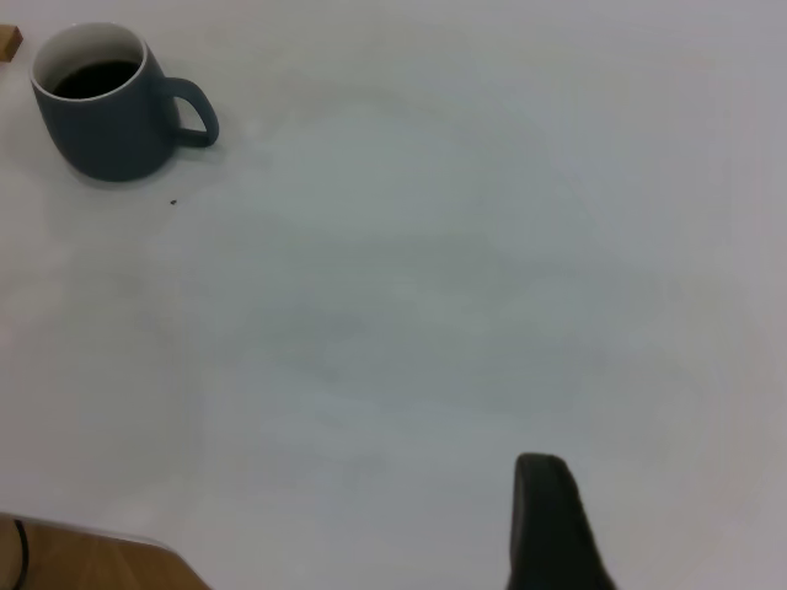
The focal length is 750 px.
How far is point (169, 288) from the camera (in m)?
0.54
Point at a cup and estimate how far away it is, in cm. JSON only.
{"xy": [118, 119], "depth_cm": 53.9}
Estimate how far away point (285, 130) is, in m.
0.62
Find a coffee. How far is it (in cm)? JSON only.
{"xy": [100, 79], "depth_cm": 58.9}
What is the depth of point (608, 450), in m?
0.49
